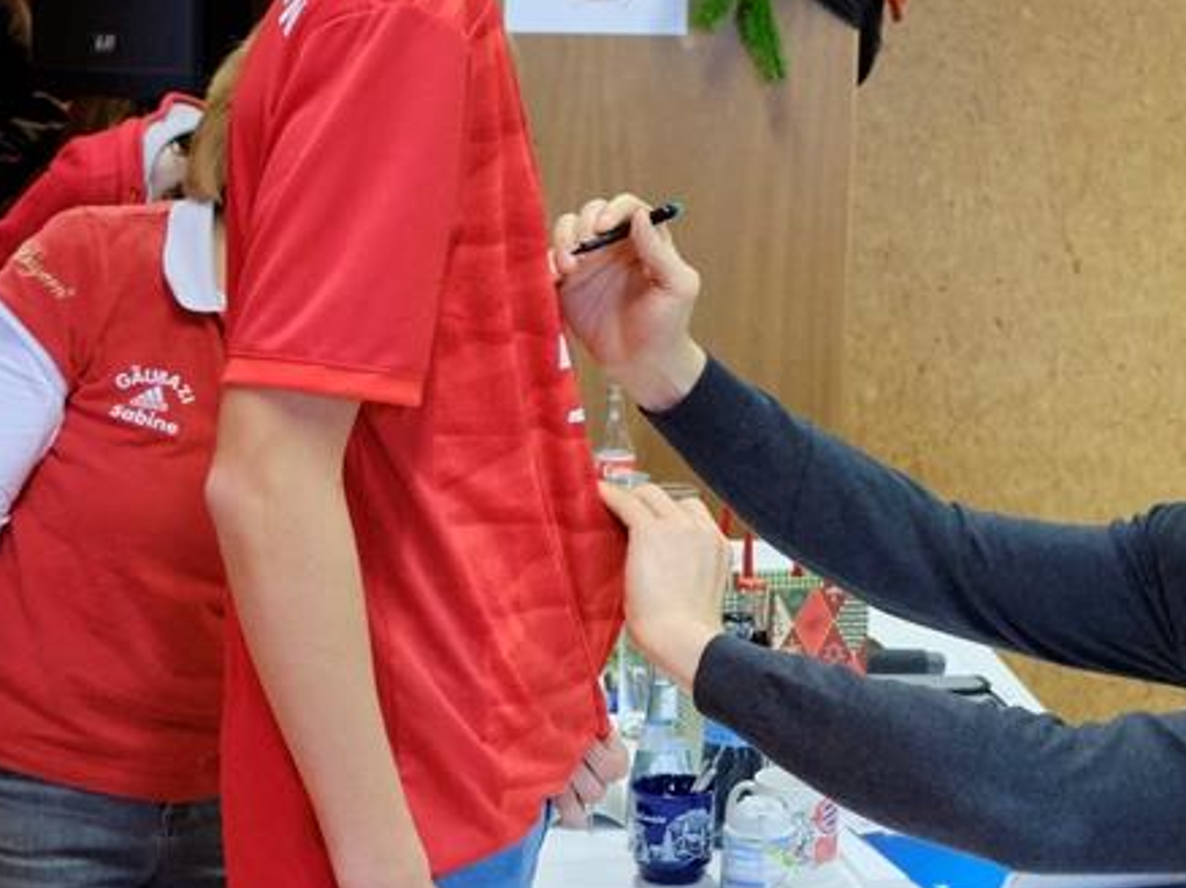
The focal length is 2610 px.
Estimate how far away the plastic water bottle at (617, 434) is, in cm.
328.9
